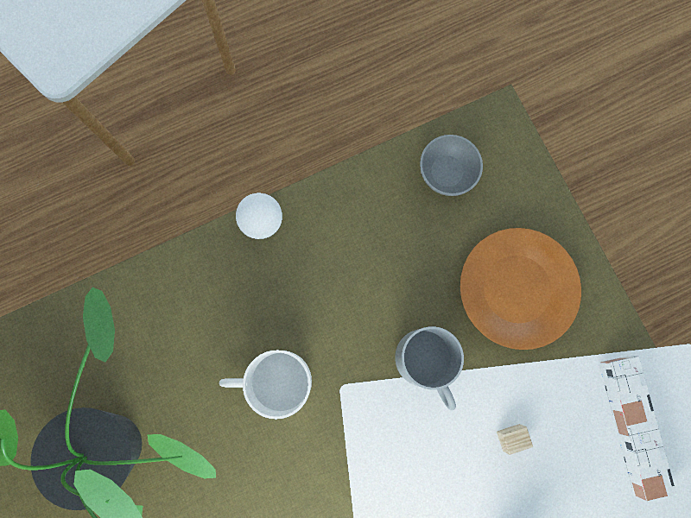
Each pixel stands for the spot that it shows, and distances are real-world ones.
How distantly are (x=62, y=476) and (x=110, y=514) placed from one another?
3.47 inches

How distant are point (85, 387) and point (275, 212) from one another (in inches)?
14.52

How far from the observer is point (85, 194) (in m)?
1.669

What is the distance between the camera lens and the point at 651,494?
848 millimetres

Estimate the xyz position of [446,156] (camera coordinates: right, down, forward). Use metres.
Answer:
(0.157, -0.158, 0.949)

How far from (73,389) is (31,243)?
1142mm

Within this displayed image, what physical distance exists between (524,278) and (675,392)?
0.276m

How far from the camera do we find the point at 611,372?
0.874m

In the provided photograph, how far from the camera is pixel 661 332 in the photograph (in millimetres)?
1667

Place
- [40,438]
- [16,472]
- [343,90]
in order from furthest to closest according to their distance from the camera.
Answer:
[343,90], [16,472], [40,438]

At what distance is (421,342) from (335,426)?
173mm

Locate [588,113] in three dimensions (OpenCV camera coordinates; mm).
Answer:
(695, -416, 1758)

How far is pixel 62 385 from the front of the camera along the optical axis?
88.0cm

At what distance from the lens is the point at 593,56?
1.786 m

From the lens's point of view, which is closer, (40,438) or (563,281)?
(40,438)

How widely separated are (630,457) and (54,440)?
77.2 cm

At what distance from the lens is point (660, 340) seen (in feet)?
5.458

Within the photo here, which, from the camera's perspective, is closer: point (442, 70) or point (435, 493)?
point (435, 493)

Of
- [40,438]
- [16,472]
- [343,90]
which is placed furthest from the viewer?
[343,90]

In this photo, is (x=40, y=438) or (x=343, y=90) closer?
(x=40, y=438)

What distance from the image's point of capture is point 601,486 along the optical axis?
2.900 feet

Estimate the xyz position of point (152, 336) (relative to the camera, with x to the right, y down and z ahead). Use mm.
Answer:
(-281, 112, 895)

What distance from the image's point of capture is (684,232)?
1713mm
